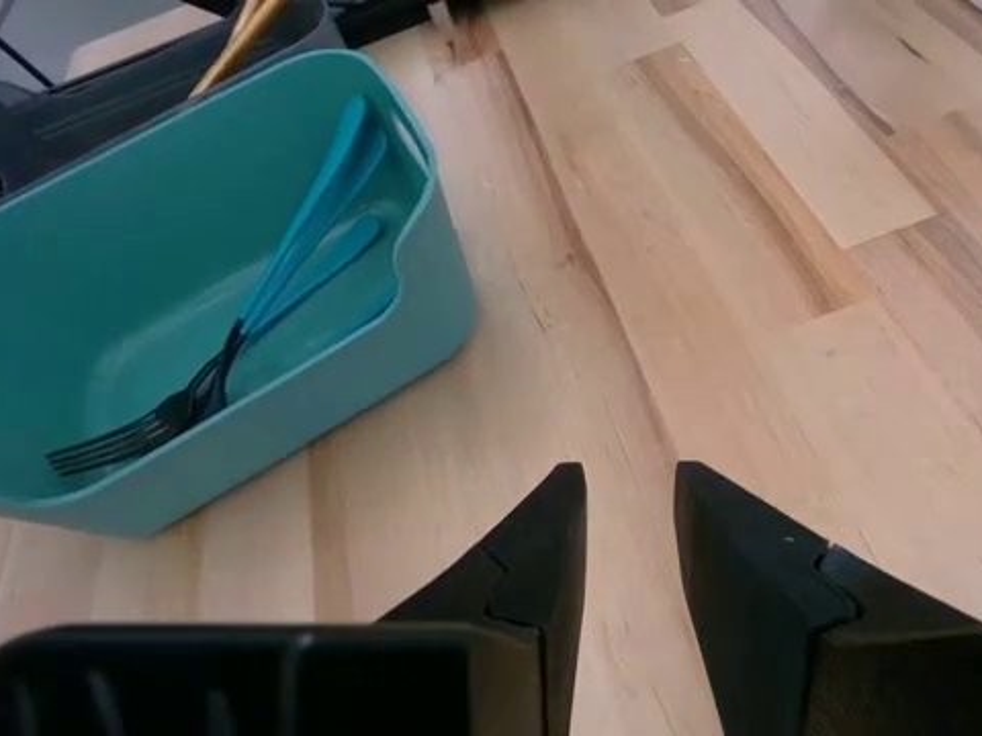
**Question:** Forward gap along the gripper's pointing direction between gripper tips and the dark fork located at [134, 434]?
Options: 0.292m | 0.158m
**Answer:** 0.158m

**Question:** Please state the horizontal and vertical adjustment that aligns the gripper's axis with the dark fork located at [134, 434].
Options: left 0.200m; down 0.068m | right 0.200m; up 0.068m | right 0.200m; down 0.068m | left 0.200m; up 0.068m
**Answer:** left 0.200m; down 0.068m

